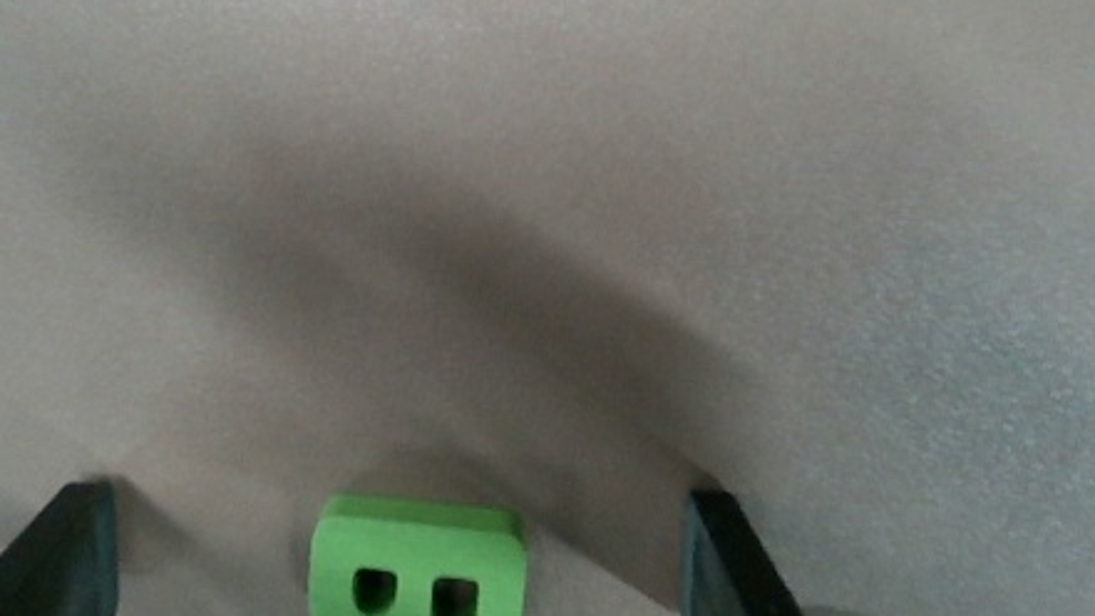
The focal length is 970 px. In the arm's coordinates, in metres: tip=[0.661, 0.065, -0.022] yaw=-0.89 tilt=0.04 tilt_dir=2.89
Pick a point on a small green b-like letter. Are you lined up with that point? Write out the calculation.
Small green b-like letter: at (415, 579)
Spot straight below the gripper: (399, 538)
Gap right in the picture ≈ 0.005 m
Gap up in the picture ≈ 0.008 m (measured parallel to the ground, though from here the point appears below the landing spot)
Picture right, in the arm's axes = (cos(yaw), sin(yaw)) = (cos(-0.89), sin(-0.89)) = (0.629, -0.777)
Picture up, in the arm's axes = (-sin(yaw), cos(yaw)) = (0.777, 0.629)
Move = gap right × picture right + gap up × picture up = 0.005 × (0.629, -0.777) + 0.008 × (0.777, 0.629) = (0.009, 0.001) m
Target = tip + move = (0.661, 0.065) + (0.009, 0.001) = (0.670, 0.066) m
Distance to move = √(0.009² + 0.001²) = 0.009 m
Lined up (within 0.02 m)? 0.009 < 0.02, so yes
